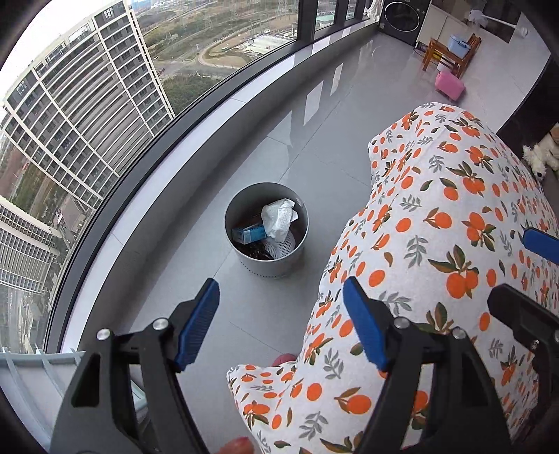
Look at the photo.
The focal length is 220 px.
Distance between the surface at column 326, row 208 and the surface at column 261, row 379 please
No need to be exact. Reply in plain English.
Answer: It comes to 71 cm.
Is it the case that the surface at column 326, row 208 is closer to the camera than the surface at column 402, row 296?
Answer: No.
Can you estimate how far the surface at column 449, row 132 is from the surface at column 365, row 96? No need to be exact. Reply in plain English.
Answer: Roughly 128 cm.
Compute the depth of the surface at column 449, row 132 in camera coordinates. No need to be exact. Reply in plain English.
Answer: Roughly 25 cm.
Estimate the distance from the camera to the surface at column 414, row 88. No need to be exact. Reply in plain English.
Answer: Somewhere near 136 cm.
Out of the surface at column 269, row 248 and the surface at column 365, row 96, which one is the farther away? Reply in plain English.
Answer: The surface at column 365, row 96 lies farther out.
